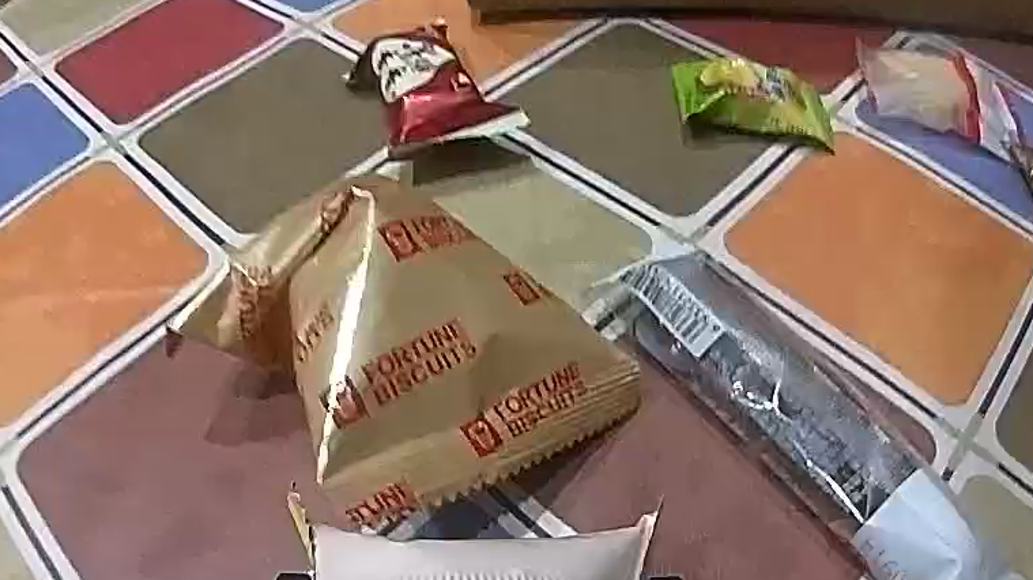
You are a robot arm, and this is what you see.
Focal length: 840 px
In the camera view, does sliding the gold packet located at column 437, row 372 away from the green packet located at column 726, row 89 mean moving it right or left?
left
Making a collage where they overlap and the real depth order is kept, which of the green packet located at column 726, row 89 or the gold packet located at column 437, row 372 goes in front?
the gold packet
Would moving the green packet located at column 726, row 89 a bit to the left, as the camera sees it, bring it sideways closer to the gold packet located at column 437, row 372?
yes
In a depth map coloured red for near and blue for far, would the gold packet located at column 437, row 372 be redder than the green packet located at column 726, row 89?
yes
